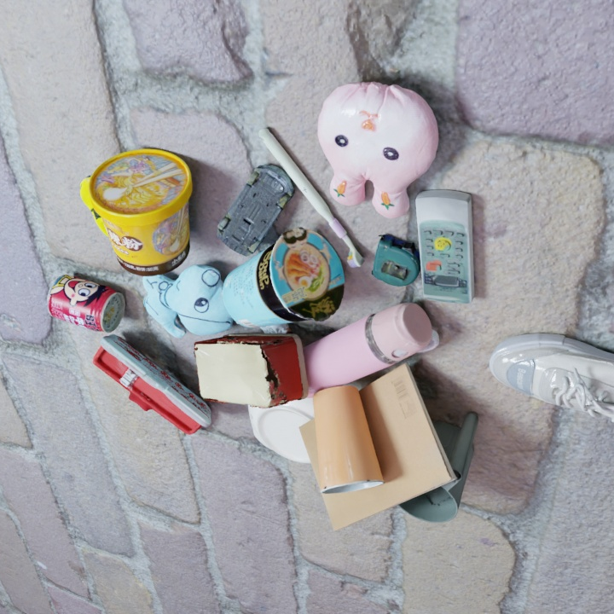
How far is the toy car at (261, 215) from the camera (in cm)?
90.6
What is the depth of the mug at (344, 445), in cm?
97.1
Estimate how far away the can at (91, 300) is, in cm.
112.6
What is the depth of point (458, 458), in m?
0.949
